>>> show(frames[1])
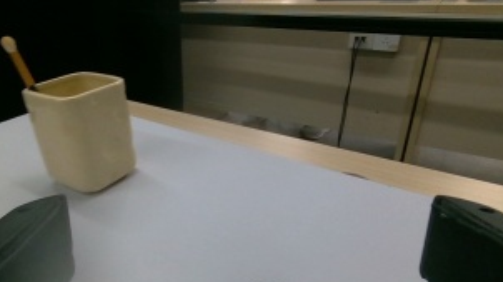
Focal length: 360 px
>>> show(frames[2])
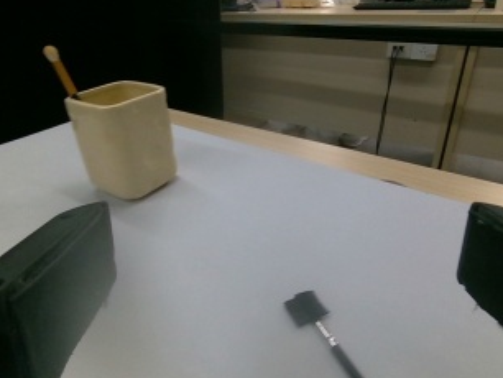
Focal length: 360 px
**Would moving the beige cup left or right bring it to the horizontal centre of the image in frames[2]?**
Right

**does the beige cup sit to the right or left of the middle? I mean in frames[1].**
Left

